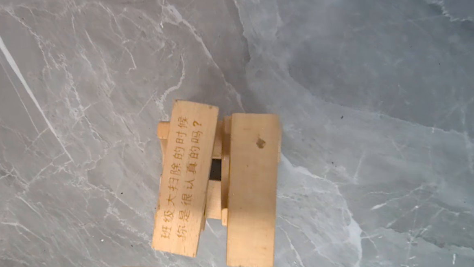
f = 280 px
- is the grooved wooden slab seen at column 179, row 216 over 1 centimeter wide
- Yes.
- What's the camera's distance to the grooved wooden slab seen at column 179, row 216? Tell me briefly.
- Maybe 14.4 centimeters.
